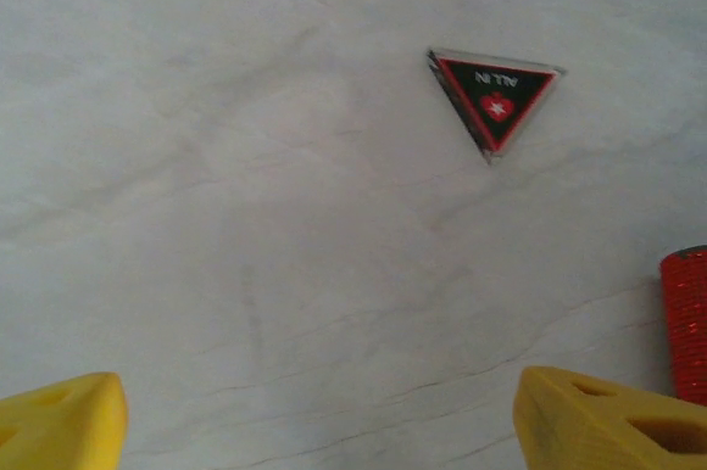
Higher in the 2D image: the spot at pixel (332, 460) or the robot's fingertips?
The robot's fingertips.
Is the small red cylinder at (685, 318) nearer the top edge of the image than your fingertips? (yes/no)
Yes.
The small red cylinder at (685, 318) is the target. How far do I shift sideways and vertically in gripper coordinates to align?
Right by 13.0 centimetres, then down by 3.3 centimetres.
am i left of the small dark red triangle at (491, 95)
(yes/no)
Yes.
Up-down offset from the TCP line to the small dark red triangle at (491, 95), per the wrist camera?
Up by 2.4 centimetres.
